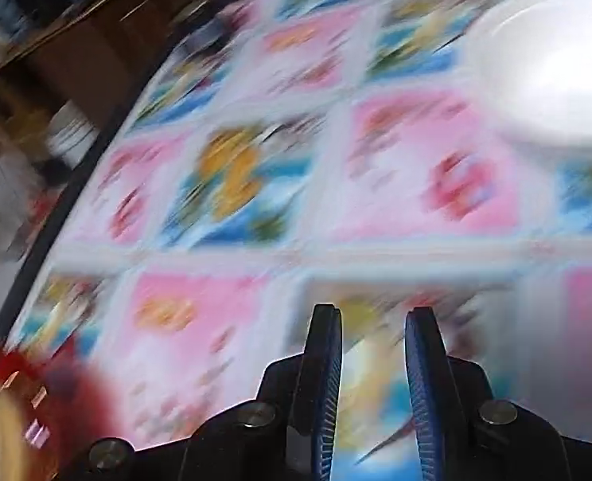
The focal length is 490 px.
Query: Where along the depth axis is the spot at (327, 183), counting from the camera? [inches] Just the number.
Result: 12.8
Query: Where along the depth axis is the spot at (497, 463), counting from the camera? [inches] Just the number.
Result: 2.6
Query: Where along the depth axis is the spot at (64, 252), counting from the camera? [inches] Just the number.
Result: 17.5
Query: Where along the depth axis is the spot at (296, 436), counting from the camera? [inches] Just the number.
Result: 3.1
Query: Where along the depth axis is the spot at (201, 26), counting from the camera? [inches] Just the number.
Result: 20.2
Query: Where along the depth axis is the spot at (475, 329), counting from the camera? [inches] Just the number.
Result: 8.7
